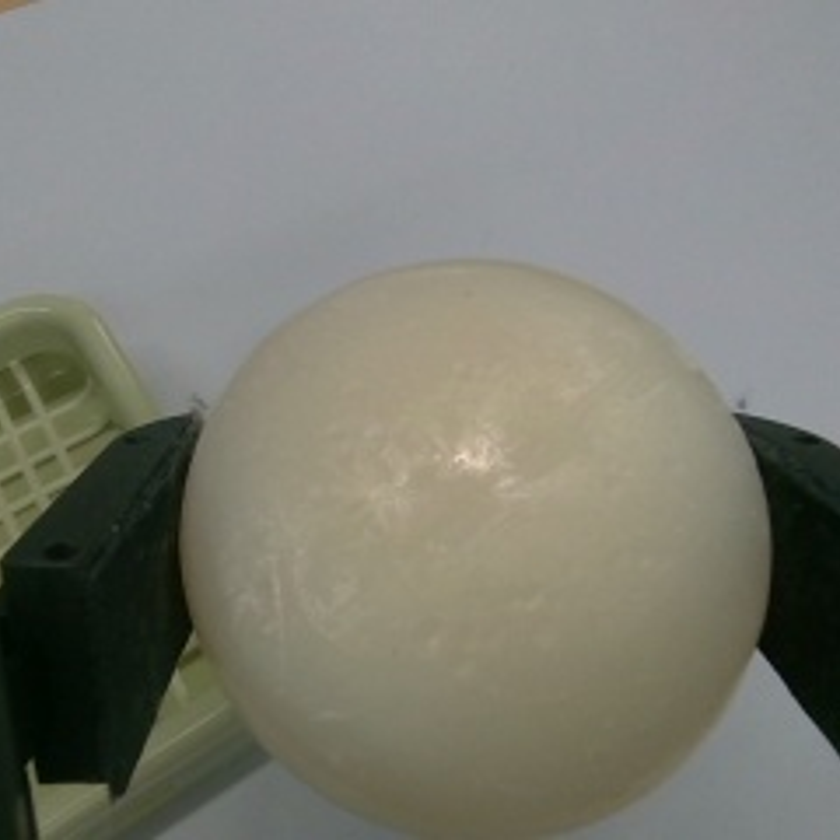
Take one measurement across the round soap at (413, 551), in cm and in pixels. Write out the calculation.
Real size ≈ 6.1 cm
Endpoints: (183, 551), (768, 551)
Size in pixels = 768 − 183 = 585 px
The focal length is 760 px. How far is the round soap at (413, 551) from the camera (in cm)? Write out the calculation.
Distance from the camera = focal length × real size ÷ size in pixels = 760 × 6.1 ÷ 585 = 7.9 cm
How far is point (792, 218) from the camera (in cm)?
25.3
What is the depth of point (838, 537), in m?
0.076
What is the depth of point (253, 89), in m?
0.282
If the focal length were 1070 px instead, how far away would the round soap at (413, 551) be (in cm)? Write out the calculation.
Distance from the camera = focal length × real size ÷ size in pixels = 1070 × 6.1 ÷ 585 = 11.2 cm
